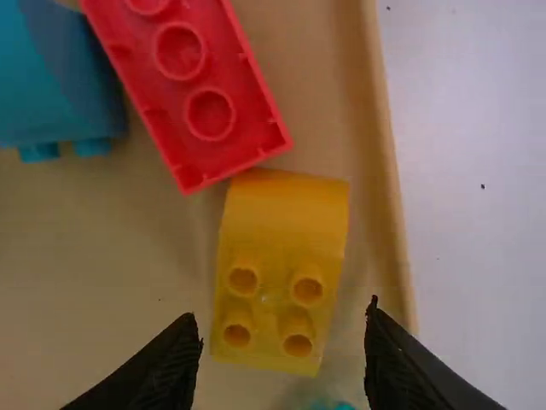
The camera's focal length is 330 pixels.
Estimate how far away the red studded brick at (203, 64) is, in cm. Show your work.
Real size ≈ 3.2 cm
Opposite edges: (132, 99), (249, 43)
Size in the image = √((249 - 132)² + (99 - 43)²) = 130 px
Depth = focal length × real size / size in the image = 330 × 3.2 / 130 = 8.1 cm
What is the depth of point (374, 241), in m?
0.101
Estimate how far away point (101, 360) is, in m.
0.125
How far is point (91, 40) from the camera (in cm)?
8.1
